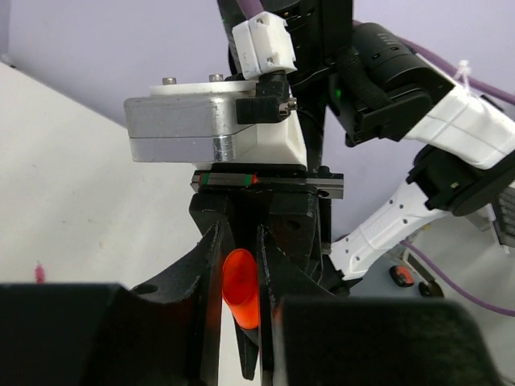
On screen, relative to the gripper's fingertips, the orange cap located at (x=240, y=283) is lower.
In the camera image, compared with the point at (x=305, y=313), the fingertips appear higher.
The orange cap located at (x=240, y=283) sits 0.026 m from the gripper's fingertips.
